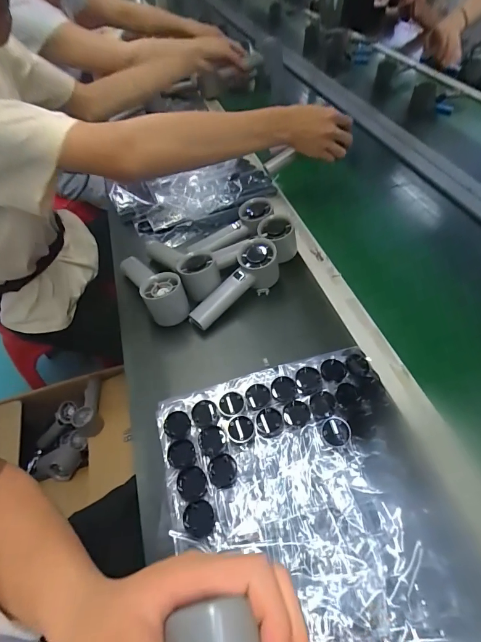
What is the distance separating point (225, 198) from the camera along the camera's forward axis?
2.147 feet

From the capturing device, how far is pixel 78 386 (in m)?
0.920

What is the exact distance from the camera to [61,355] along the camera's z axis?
4.349ft

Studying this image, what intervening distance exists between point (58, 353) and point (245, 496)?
1.202 m

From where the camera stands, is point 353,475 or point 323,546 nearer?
point 323,546

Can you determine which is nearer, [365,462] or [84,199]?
[365,462]

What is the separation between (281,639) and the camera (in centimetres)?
16.6

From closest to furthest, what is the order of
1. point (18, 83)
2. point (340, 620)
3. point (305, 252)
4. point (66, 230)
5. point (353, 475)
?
point (340, 620)
point (353, 475)
point (305, 252)
point (18, 83)
point (66, 230)

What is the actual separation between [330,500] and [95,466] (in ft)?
2.362

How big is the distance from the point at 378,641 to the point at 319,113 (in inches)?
25.66

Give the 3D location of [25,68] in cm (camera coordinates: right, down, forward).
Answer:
(-39.3, -46.2, 63.3)

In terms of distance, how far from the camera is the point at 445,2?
5.297 ft

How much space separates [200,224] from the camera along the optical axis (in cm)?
62.6

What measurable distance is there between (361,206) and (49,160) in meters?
0.566

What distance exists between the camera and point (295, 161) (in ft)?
2.079

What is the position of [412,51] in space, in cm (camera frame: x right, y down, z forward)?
(82.9, -130.0, 166.9)

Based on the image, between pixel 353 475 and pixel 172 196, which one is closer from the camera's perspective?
pixel 353 475

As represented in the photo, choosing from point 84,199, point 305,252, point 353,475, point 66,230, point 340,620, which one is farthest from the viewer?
point 84,199

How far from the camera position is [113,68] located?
0.927 meters

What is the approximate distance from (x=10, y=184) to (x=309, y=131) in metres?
0.453

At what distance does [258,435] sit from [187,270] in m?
0.247

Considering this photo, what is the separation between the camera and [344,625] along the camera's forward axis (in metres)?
0.279

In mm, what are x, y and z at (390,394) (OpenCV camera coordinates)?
(175, 86, 405)
